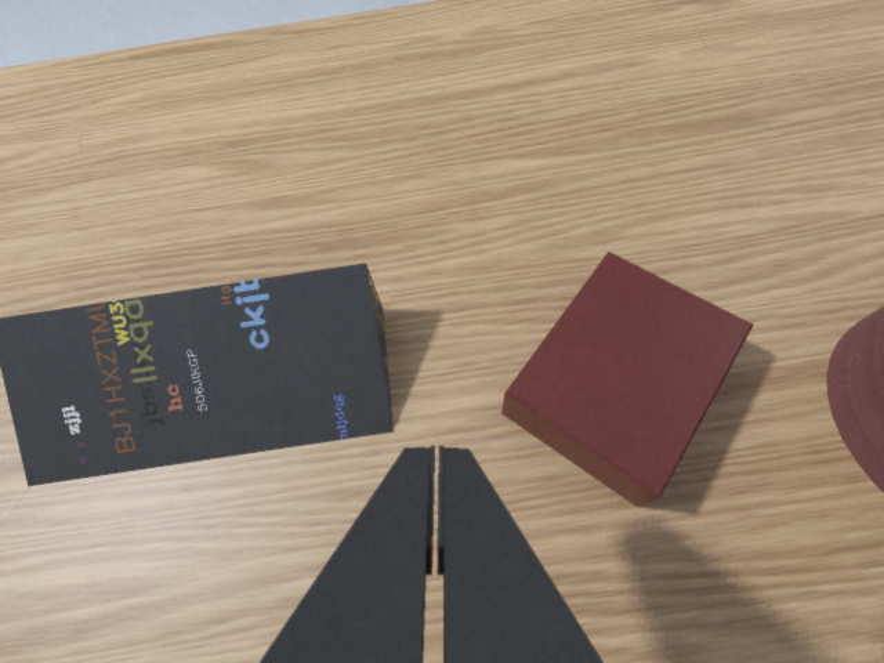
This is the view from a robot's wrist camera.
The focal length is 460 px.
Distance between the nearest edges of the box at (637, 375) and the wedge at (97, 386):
39 mm
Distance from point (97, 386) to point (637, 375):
182 mm
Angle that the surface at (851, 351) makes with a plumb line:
0°
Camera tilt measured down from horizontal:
63°
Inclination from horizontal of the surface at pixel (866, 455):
90°
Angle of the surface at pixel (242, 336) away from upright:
58°
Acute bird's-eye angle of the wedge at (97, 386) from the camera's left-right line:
8°
